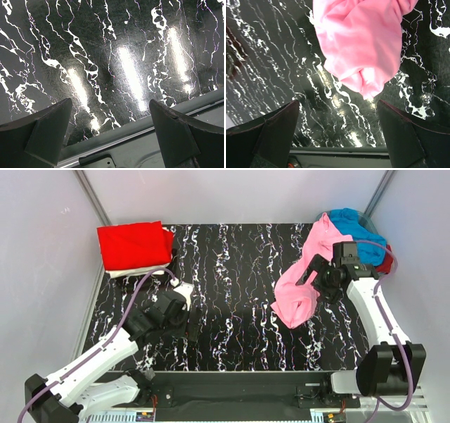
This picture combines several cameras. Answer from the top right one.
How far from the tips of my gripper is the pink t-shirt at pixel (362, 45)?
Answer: 9.7cm
